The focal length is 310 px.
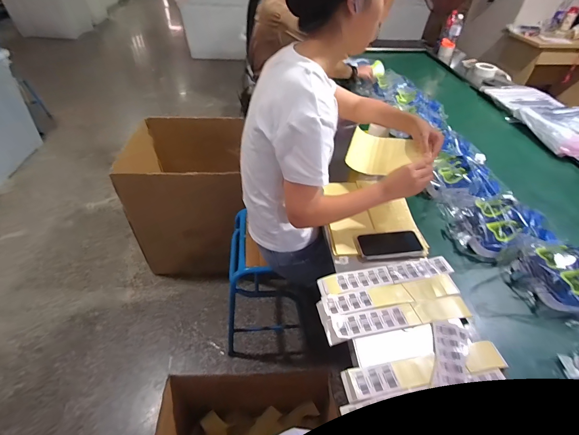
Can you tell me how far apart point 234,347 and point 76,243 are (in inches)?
41.19

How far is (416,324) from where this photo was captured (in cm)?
64.9

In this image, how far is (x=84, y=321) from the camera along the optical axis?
132.0 cm

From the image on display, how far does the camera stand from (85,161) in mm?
2067

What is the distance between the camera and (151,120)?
141.6 cm

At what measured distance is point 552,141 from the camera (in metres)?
1.192

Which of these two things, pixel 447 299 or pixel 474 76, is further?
pixel 474 76

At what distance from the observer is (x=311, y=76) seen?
25.76 inches

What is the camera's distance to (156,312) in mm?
1365

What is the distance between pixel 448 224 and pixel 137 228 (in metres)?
1.171

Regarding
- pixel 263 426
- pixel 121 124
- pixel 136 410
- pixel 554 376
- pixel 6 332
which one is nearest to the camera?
pixel 554 376

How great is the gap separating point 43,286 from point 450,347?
1633mm

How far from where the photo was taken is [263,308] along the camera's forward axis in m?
1.361

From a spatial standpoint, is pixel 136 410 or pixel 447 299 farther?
pixel 136 410

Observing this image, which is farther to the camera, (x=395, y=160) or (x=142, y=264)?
(x=142, y=264)

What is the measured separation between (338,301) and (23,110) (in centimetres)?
247.2

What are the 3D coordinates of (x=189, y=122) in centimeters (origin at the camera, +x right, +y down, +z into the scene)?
(-46.0, -43.5, 143.1)

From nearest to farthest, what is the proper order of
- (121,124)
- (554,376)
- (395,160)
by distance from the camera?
(554,376)
(395,160)
(121,124)

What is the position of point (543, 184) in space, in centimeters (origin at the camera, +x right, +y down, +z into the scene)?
(84.7, -11.0, 103.7)

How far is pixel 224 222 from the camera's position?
4.658 ft

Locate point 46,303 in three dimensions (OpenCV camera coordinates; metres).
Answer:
(-1.060, 0.374, 1.361)

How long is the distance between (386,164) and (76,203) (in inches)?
70.88

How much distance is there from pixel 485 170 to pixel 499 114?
2.139 ft
